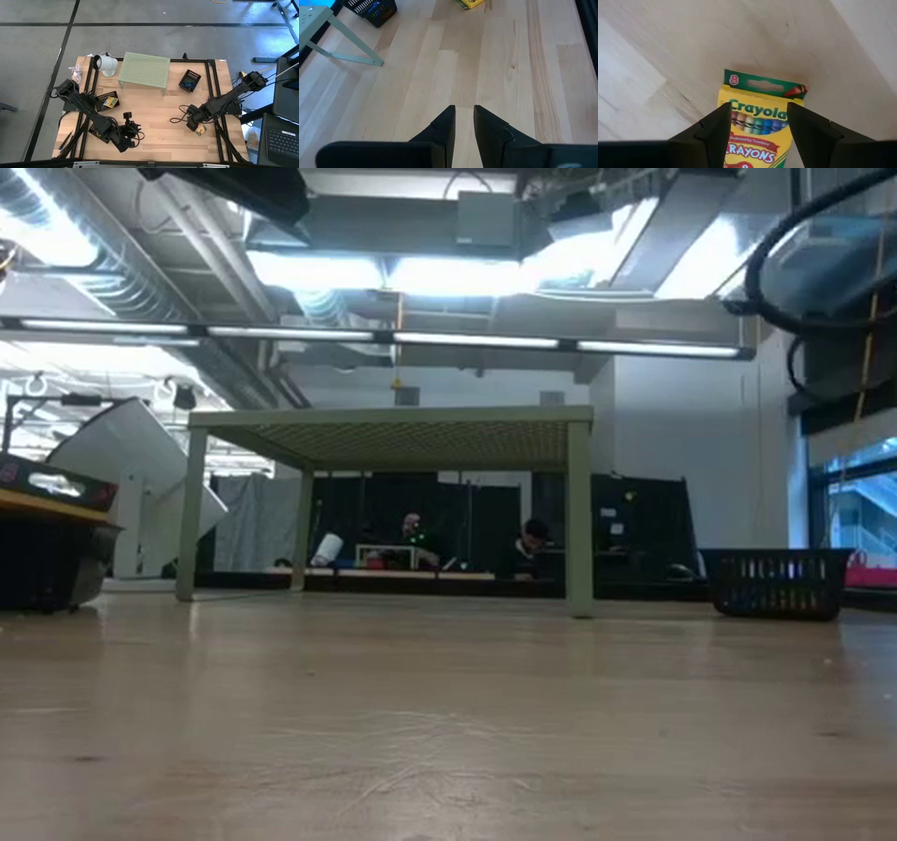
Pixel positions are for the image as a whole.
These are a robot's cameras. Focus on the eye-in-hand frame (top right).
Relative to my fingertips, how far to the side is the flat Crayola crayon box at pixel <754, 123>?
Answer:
With respect to the gripper tips, the lateral displacement of the flat Crayola crayon box at pixel <754, 123> is 0.4 cm left.
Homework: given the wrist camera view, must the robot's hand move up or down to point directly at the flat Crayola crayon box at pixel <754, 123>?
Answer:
From the wrist cam's viewpoint, getting the tool on the flat Crayola crayon box at pixel <754, 123> means going down.
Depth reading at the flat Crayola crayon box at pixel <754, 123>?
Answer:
The picture puts the flat Crayola crayon box at pixel <754, 123> at a depth of 12.6 cm.
